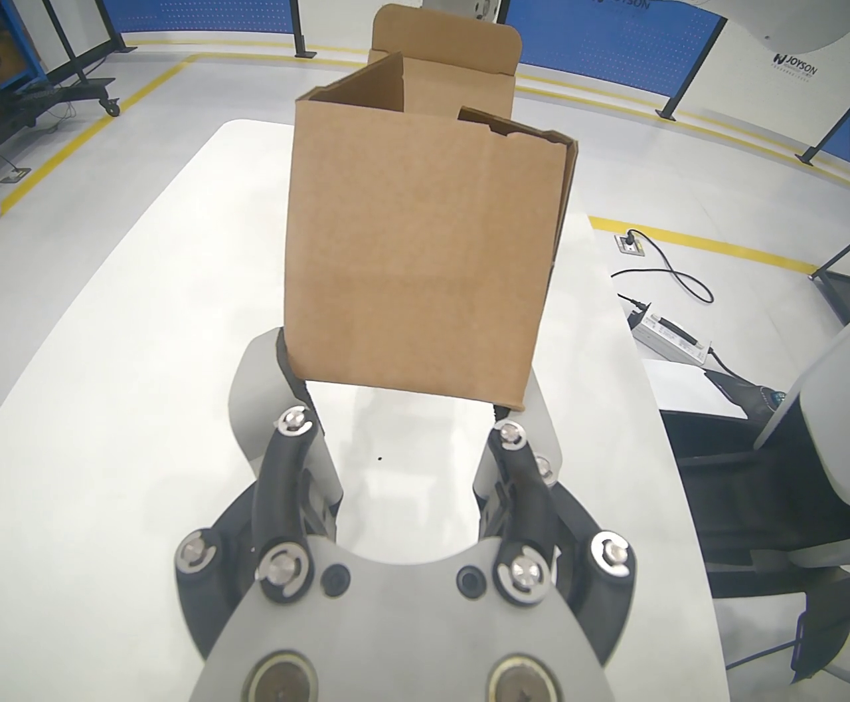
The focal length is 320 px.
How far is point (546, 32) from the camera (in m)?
2.029
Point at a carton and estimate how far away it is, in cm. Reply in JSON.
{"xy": [418, 260], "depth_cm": 9.4}
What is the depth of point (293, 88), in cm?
195.9
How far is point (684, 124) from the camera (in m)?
2.308
